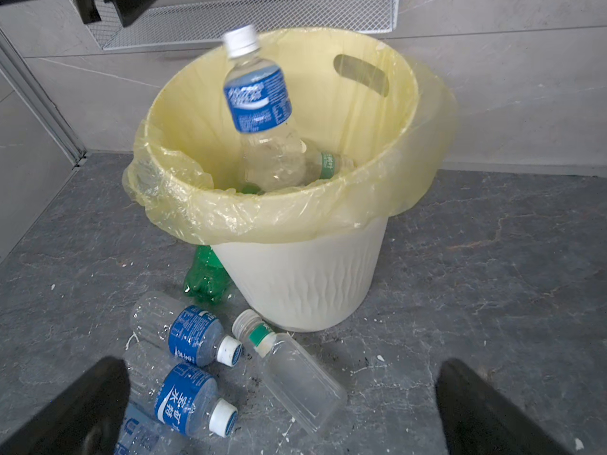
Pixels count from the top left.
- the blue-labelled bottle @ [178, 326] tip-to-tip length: 16.6 cm
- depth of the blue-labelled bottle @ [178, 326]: 42.5 cm
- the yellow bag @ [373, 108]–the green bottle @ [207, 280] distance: 32.2 cm
